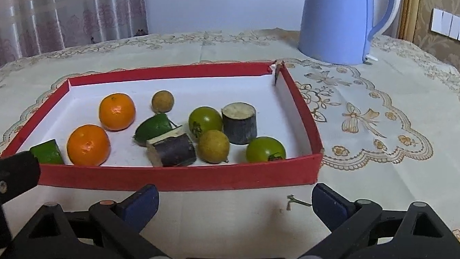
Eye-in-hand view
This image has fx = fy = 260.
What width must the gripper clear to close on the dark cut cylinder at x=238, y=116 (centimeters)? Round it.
3 cm
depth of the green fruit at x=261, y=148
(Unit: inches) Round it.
8 in
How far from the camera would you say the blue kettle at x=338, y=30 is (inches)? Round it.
17 in
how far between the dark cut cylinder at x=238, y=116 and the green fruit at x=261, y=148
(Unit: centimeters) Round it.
5 cm
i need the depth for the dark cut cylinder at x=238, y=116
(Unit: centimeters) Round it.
24 cm
